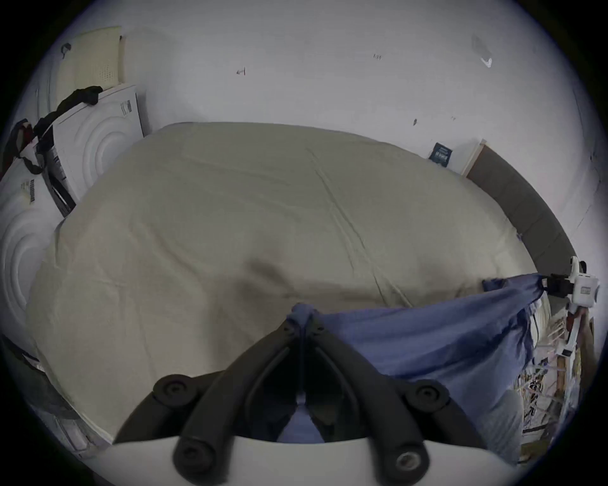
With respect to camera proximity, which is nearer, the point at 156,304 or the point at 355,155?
the point at 156,304

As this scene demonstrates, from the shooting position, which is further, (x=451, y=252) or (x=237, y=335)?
(x=451, y=252)

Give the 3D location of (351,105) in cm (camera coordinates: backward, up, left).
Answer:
(-72.8, 71.3, -24.0)

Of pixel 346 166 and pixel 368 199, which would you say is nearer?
pixel 368 199

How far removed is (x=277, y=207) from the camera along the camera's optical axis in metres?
0.325

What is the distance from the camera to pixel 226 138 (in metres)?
0.529

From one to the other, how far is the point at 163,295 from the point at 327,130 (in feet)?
2.918

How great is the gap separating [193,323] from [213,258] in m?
0.098

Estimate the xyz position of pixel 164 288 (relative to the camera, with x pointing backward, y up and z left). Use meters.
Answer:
(-0.196, -0.062, 0.195)

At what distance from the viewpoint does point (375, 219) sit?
1.156 feet

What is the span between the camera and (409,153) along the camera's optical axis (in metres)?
0.809

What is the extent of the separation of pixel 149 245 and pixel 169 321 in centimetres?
14.5

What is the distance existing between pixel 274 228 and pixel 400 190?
397 mm

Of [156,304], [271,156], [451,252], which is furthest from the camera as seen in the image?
[271,156]

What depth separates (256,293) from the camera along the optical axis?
0.220 metres

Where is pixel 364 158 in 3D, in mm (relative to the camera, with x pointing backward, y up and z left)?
(-578, 310, -218)

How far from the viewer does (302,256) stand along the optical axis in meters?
0.267

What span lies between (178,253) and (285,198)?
8.61 inches

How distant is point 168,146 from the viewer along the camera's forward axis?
0.468 m

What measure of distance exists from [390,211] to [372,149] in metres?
0.461

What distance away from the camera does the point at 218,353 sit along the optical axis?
165 millimetres

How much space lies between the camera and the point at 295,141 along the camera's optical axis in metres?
0.577

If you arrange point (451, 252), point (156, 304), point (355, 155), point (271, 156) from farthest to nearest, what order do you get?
point (355, 155) > point (271, 156) > point (451, 252) > point (156, 304)
